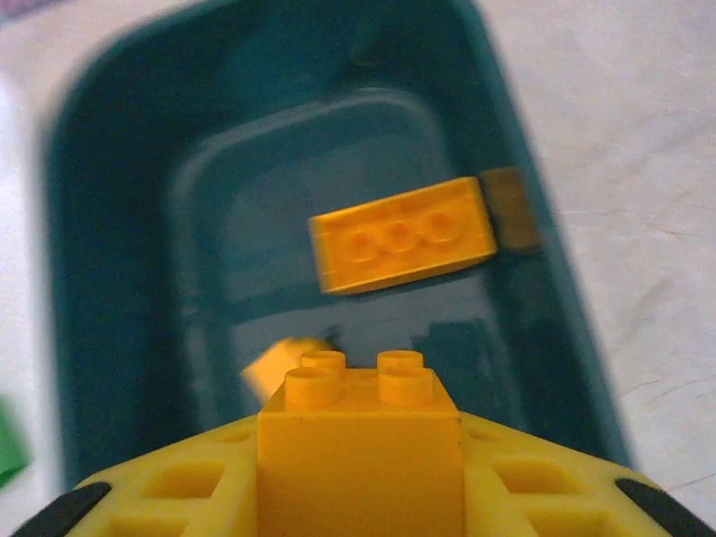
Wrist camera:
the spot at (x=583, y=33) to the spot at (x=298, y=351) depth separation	3.5cm
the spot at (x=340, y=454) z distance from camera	6.6cm
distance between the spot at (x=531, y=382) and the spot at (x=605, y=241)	6.7cm
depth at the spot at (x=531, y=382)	16.2cm
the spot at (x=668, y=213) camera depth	17.5cm
